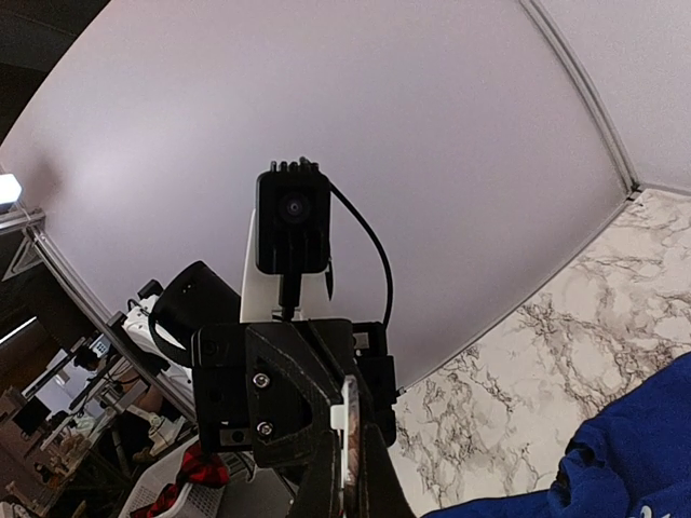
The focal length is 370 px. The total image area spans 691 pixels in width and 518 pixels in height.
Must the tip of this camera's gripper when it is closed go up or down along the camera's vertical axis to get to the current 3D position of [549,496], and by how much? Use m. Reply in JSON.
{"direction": "down", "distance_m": 0.179}

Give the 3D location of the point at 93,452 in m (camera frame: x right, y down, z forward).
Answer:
(-2.158, 1.740, 2.497)

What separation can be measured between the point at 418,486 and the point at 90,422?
12.591 ft

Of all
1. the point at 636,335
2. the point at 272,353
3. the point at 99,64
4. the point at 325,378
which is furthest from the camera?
the point at 99,64

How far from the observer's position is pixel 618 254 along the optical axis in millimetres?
489

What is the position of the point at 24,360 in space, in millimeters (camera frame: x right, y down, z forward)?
(-3596, 1202, 3119)

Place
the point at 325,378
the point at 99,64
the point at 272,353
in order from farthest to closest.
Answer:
the point at 99,64 → the point at 272,353 → the point at 325,378

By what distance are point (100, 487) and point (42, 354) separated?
1.848 meters

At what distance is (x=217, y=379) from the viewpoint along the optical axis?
0.533ft

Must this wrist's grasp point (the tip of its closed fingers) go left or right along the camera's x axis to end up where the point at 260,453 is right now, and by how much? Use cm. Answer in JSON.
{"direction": "left", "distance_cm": 3.4}

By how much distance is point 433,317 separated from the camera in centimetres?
67.0

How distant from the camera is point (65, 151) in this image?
0.576 metres

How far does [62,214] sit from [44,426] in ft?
9.926

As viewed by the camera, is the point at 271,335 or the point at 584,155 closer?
the point at 271,335

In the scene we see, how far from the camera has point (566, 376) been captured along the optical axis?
0.407 m

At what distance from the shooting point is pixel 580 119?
58.6cm

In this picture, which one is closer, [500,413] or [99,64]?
[500,413]

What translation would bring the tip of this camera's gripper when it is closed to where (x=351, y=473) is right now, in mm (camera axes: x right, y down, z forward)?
(2, -5, -22)

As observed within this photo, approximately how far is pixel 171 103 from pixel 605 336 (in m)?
0.765

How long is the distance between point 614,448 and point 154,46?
872mm

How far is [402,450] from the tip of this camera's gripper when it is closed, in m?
0.492

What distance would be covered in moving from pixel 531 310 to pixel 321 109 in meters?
0.483

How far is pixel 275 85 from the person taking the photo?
1.857ft

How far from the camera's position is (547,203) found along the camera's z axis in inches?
24.59

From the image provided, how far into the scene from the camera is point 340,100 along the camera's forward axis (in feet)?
1.889

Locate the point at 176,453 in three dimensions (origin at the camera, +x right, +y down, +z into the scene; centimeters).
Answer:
(-40.8, 50.3, 79.9)

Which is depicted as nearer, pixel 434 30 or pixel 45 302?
pixel 434 30
